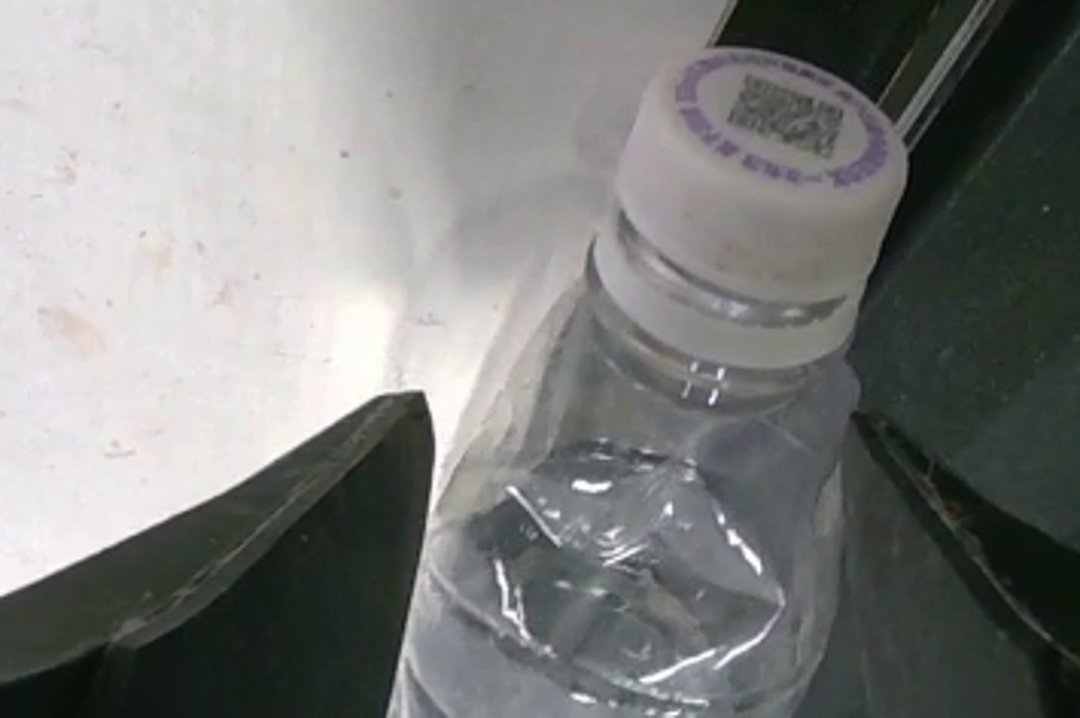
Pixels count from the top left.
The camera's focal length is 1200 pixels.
<question>I'm about to grab the white cap. How wide is it, in inches?</question>
<answer>Around 1.1 inches</answer>
<question>Distance between the white cap seen at 759,181 and the bottle seen at 625,597 please
Give it in inches.</question>
<answer>Around 2.1 inches</answer>
